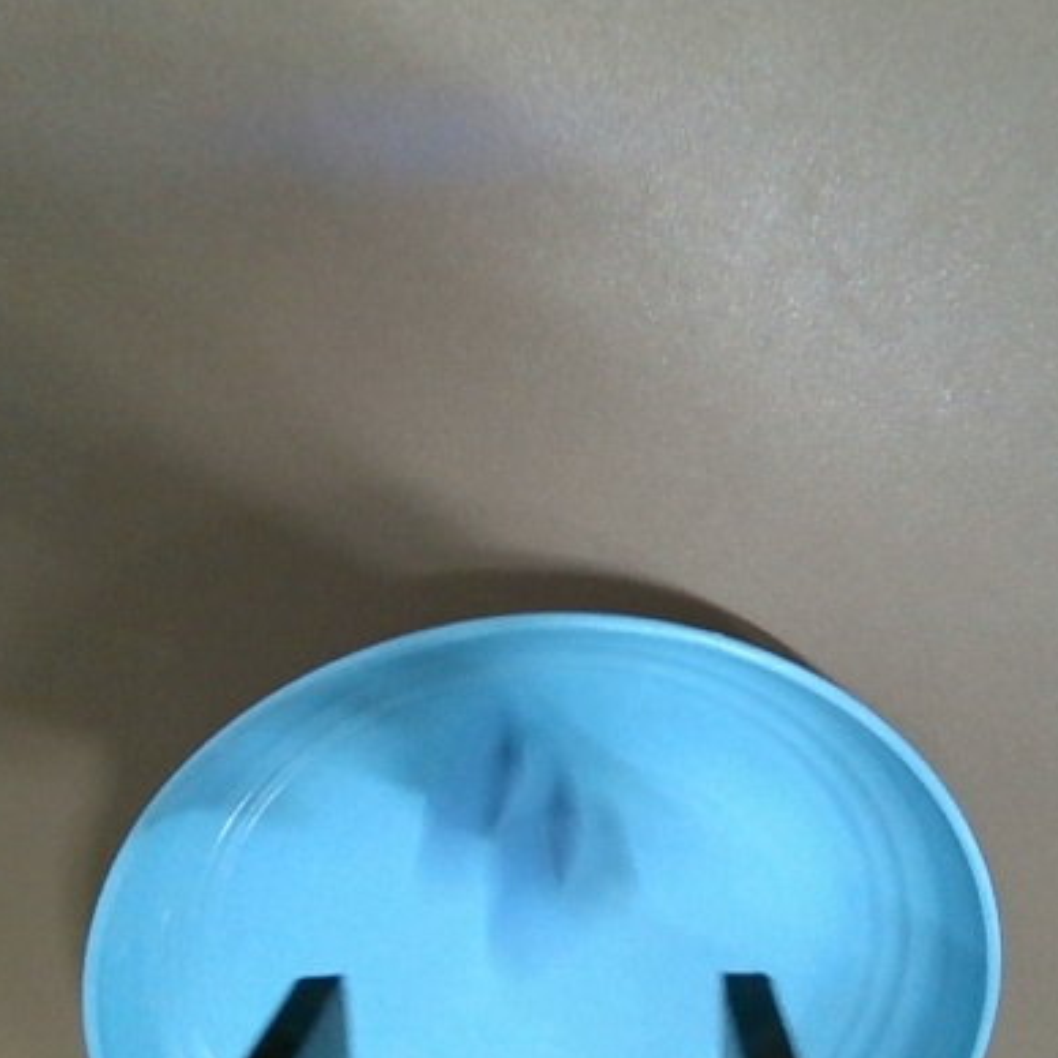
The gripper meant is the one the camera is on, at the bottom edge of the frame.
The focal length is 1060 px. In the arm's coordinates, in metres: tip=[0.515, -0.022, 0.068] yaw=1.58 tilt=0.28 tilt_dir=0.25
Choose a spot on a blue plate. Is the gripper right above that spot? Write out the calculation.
Blue plate: at (527, 827)
Where the gripper would land: (527, 806)
Error right in the image ~ -0.001 m
Error up in the image ~ -0.006 m
Image right, in the arm's axes = (cos(yaw), sin(yaw)) = (cos(1.58), sin(1.58)) = (-0.009, 1.000)
Image up, in the arm's axes = (-sin(yaw), cos(yaw)) = (-1.000, -0.009)
Move = error right * image right + error up * image up = -0.001 * (-0.009, 1.000) + (-0.006) * (-1.000, -0.009) = (0.006, -0.001) m
Target = tip + move = (0.515, -0.022) + (0.006, -0.001) = (0.521, -0.023) m
Distance to move = sqrt(0.006**2 + (-0.001)**2) = 0.006 m
Lined up (within 0.02 m)? 0.006 < 0.02, so yes
